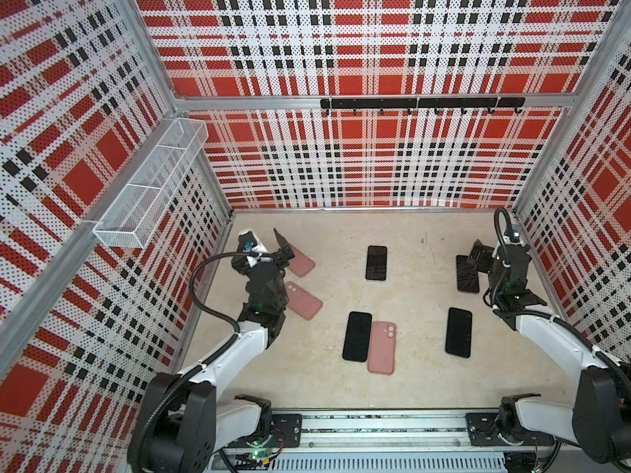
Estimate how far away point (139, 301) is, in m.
0.786
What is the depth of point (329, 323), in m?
0.931
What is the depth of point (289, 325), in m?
0.935
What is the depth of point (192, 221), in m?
1.038
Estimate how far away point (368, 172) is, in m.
1.163
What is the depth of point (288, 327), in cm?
92.7
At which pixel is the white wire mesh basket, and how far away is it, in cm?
(136, 212), 71.1 cm
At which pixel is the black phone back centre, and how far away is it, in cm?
(376, 257), 106.9 cm
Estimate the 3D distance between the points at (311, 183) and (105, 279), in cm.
70.5
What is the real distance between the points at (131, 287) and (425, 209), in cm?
102.9
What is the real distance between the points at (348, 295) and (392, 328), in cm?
17.6
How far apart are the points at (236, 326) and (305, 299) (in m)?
0.412
